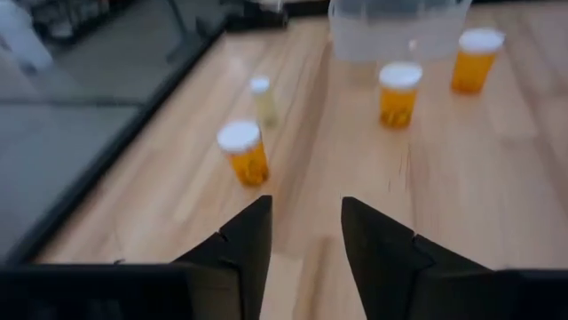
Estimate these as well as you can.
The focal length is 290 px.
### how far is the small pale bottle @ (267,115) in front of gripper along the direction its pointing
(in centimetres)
roughly 29.1 centimetres

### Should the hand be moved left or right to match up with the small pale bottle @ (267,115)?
left

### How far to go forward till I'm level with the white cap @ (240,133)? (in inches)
roughly 7.4 inches

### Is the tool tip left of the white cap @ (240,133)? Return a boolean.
false

